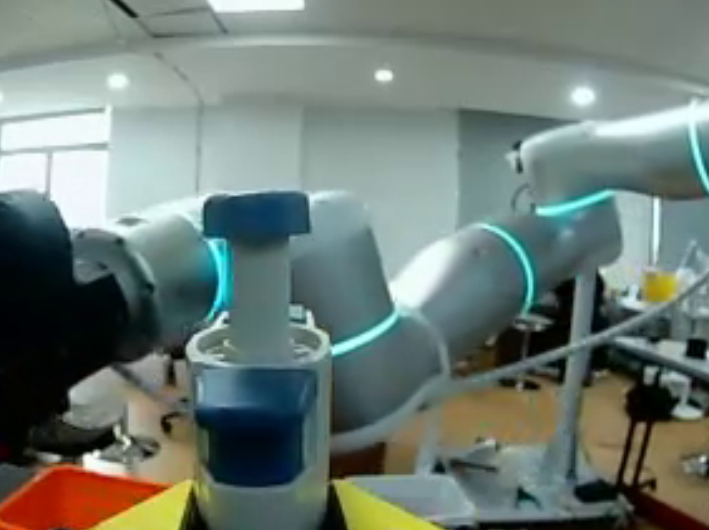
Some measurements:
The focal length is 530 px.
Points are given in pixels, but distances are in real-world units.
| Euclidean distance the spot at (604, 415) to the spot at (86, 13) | 15.2 ft |
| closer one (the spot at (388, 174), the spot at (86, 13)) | The spot at (86, 13) |
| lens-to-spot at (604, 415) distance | 11.7 ft |
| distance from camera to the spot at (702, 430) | 10.3 ft |
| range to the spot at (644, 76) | 12.0 ft |
